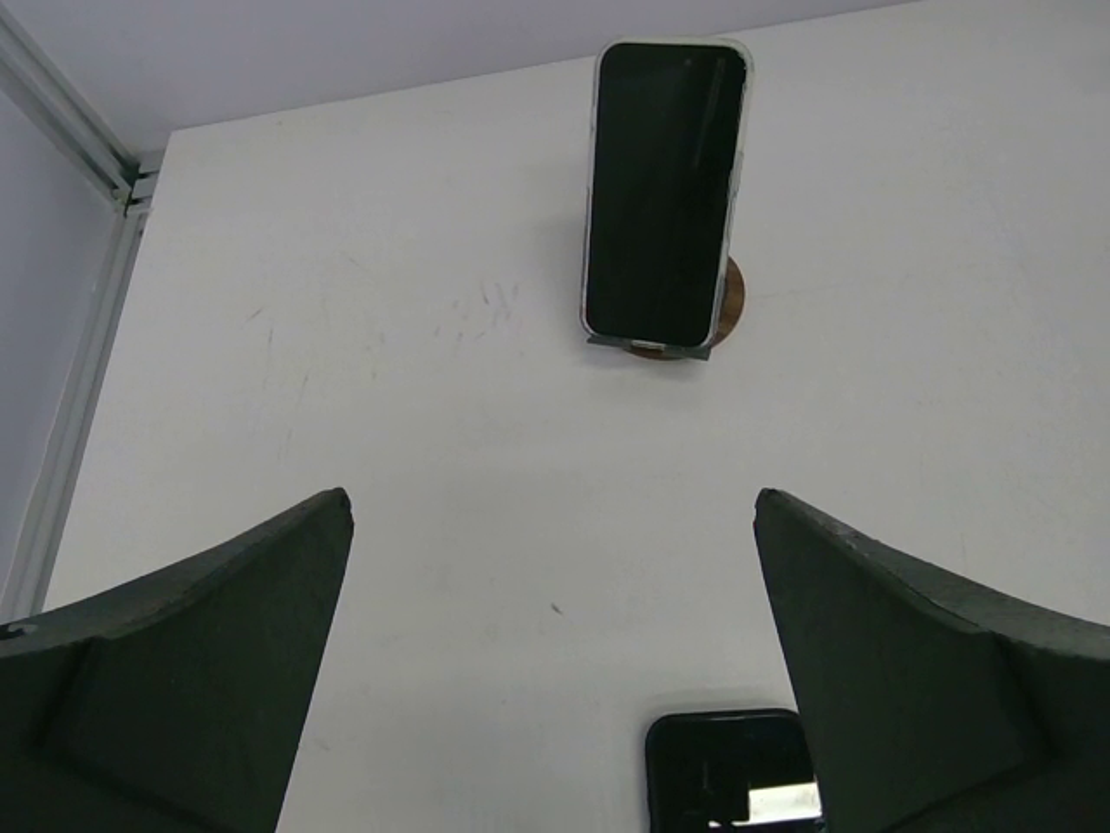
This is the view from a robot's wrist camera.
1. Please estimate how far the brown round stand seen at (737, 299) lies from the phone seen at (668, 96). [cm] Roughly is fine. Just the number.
13
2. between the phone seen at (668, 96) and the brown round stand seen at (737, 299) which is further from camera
brown round stand
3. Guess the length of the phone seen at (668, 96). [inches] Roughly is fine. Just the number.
6
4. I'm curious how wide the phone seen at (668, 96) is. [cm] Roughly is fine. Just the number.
7
